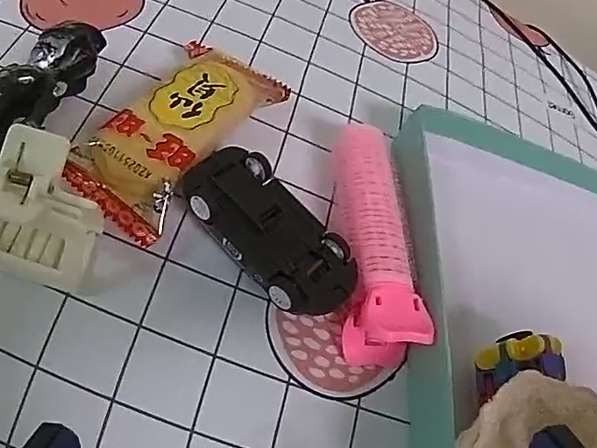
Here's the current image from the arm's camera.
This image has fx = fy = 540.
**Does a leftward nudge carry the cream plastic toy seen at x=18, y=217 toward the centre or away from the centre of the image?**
away from the centre

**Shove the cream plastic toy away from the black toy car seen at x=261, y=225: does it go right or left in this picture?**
left

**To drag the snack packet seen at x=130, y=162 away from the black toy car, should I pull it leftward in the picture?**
yes

